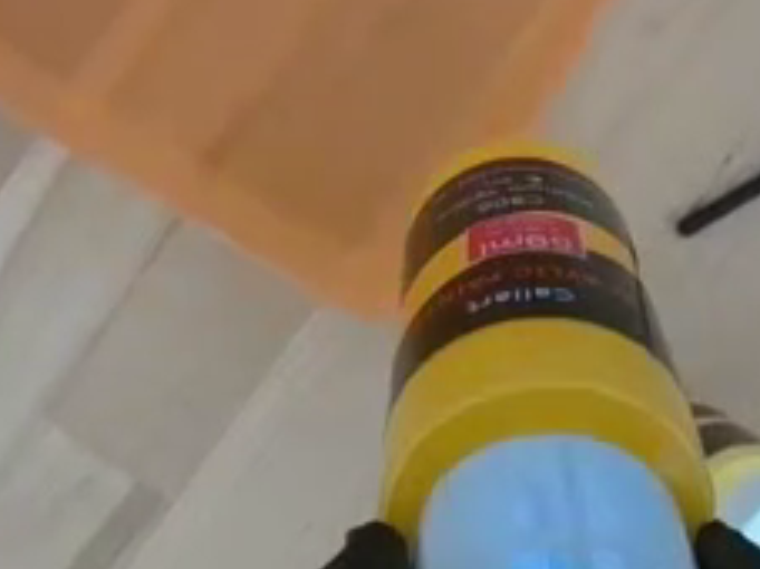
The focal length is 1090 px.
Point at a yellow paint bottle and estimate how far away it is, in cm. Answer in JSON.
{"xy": [547, 493], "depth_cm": 9.5}
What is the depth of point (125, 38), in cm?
30.9
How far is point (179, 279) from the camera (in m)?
0.32
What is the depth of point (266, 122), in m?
0.32
